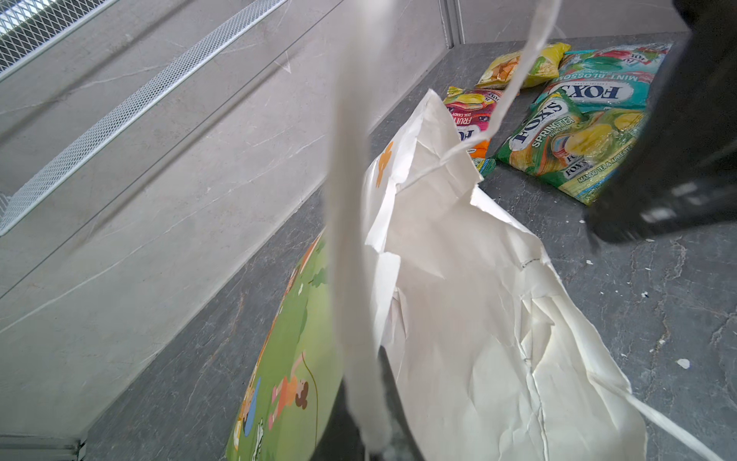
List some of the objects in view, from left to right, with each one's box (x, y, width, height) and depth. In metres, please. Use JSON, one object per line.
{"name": "yellow candy bag", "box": [476, 42, 95, 47], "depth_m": 0.462}
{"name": "yellow candy bag", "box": [496, 90, 148, 114], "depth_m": 0.321}
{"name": "teal candy bag", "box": [532, 43, 140, 69], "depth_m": 0.367}

